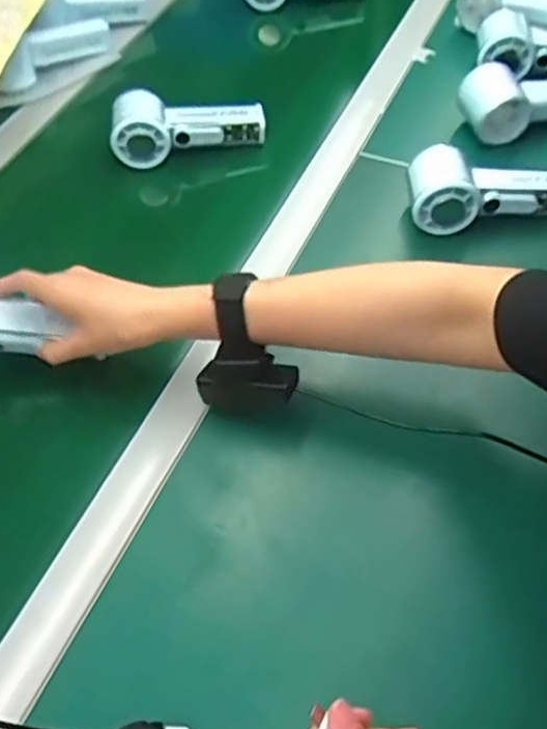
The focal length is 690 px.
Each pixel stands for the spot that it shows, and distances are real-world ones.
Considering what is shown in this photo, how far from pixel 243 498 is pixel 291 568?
58 mm

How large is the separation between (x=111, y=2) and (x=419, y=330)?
68.7 centimetres

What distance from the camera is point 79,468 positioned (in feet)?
2.000

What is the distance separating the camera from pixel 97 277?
515 millimetres

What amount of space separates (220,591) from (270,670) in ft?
0.192

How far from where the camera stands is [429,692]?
0.420 m

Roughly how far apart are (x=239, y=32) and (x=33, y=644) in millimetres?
1046

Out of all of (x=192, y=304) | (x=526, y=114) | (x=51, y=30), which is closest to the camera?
(x=192, y=304)

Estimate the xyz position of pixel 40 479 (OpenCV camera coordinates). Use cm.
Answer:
(-20.3, 10.1, 60.4)

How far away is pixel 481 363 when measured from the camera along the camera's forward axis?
0.442 metres

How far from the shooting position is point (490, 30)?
81.3 centimetres

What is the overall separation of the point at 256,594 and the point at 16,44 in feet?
2.188

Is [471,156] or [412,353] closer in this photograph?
[412,353]

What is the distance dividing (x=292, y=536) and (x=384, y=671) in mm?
101

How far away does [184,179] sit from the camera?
75.9 cm

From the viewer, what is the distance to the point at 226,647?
442 mm

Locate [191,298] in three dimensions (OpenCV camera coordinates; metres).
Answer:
(-0.057, -0.046, 0.483)

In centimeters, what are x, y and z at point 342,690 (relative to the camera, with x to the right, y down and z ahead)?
(4.3, 20.2, 42.6)

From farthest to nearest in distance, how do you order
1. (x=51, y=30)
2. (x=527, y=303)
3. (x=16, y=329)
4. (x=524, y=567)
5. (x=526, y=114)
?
1. (x=51, y=30)
2. (x=526, y=114)
3. (x=16, y=329)
4. (x=524, y=567)
5. (x=527, y=303)

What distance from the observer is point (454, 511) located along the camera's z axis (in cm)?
46.2

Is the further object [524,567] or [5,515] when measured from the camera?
[5,515]

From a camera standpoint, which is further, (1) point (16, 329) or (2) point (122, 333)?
(1) point (16, 329)

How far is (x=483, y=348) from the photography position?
0.432 metres
